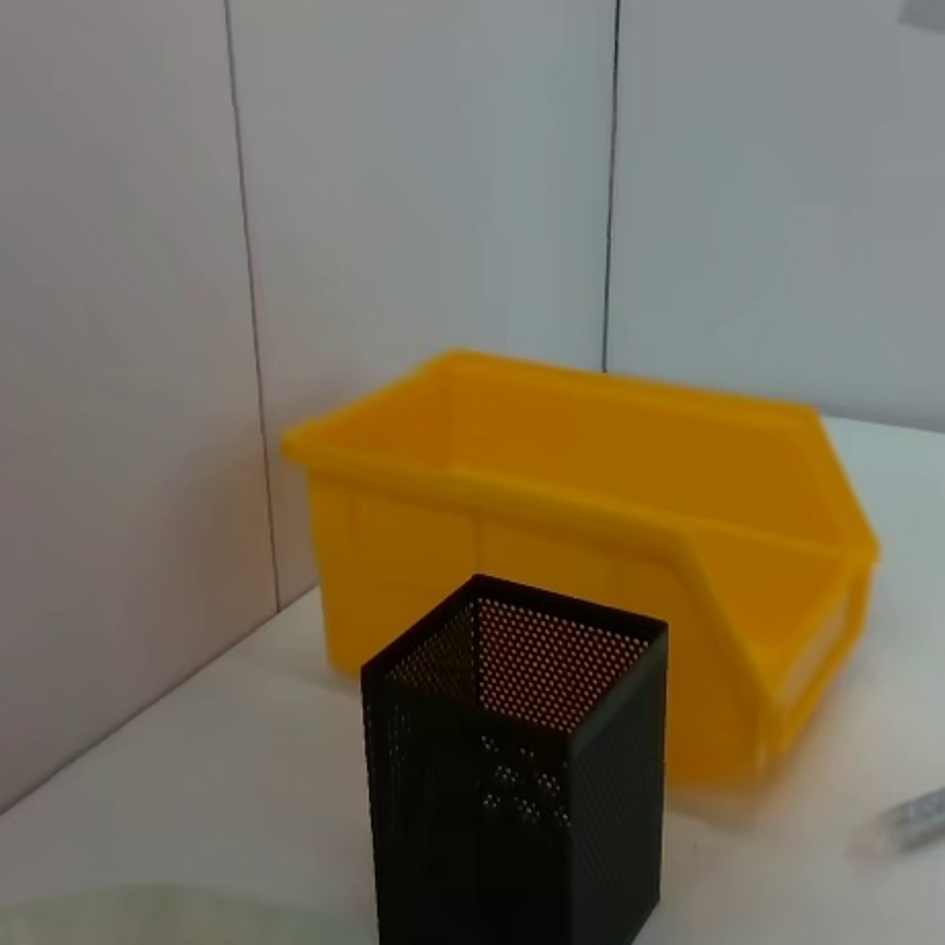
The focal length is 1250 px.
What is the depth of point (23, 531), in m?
0.477
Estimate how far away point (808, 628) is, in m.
0.477
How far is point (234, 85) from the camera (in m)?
0.536
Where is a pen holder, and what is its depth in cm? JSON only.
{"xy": [492, 784], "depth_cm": 35.8}
